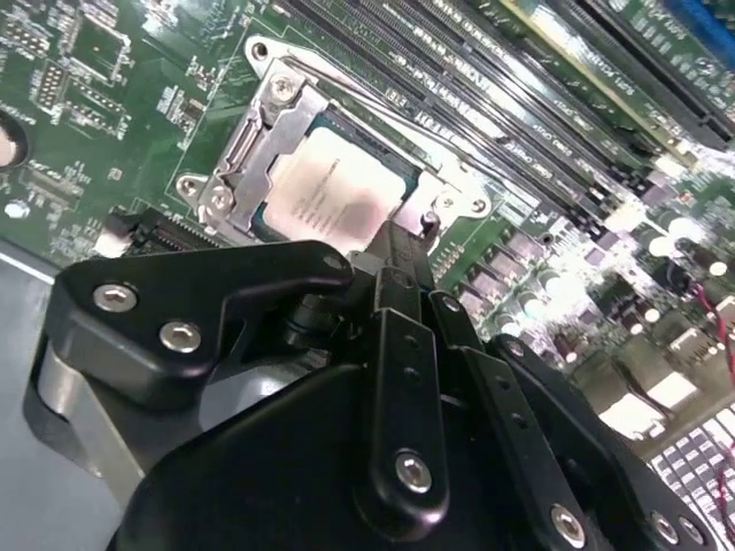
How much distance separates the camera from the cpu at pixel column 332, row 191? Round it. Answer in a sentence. Measured from the camera, the cpu at pixel column 332, row 191 is 6 in away.
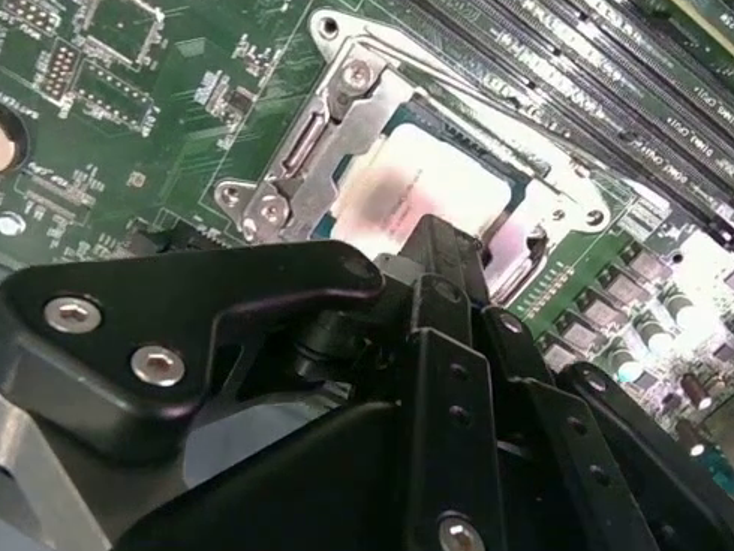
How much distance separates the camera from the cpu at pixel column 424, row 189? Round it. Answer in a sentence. Measured from the camera, the cpu at pixel column 424, row 189 is 7 in away.
